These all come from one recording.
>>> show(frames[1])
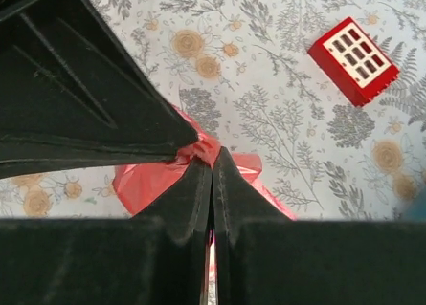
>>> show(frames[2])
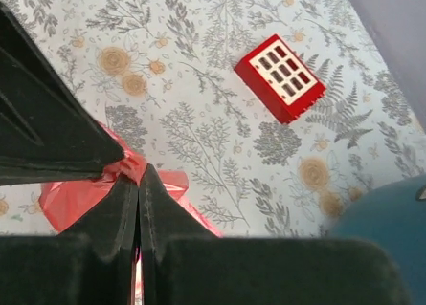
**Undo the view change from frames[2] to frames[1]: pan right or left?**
Right.

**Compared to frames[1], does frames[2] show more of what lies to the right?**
Yes.

